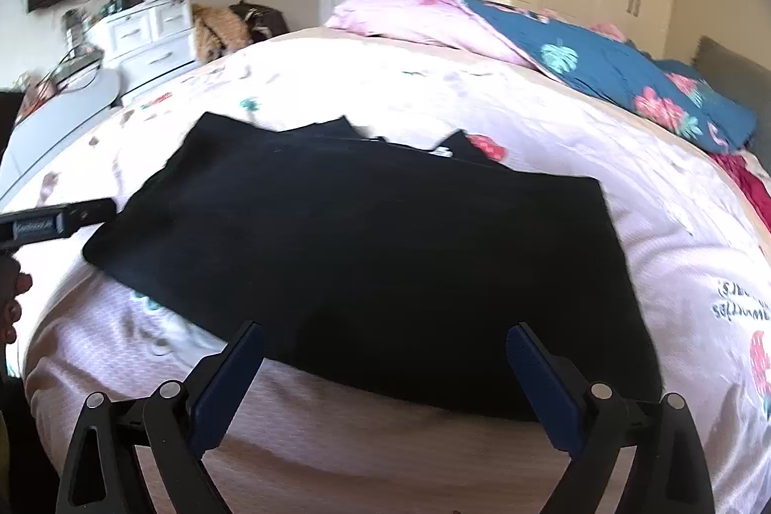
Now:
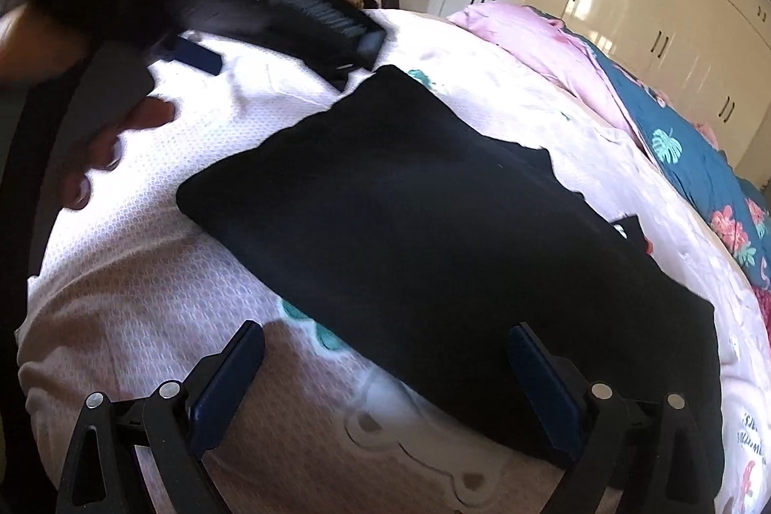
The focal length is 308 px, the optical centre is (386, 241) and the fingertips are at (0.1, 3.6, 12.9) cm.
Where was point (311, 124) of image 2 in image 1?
[150, 182]
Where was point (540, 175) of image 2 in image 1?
[337, 141]
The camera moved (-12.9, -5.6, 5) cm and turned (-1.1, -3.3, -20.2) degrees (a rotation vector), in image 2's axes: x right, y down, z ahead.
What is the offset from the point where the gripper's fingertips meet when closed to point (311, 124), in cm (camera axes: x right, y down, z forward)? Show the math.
Match in image 1: (150, 182)
Lens distortion: too large to triangulate
Estimated depth ~ 18.2 cm
Right of the camera ~ -4.7 cm
Down from the camera ~ -7.4 cm
From the fingertips = (right, down, depth) - fingertips = (-4.7, -7.4, 18.2) - (0.1, 3.6, 12.9) = (-4.8, -11.0, 5.3) cm
Between the fingers? no
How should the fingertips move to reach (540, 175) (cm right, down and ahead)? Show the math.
Match in image 1: (337, 141)
Lens distortion: too large to triangulate
Estimated depth ~ 22.1 cm
Right of the camera ~ 12.4 cm
Down from the camera ~ -5.2 cm
From the fingertips = (right, down, depth) - fingertips = (12.4, -5.2, 22.1) - (0.1, 3.6, 12.9) = (12.3, -8.8, 9.2) cm
Between the fingers? no
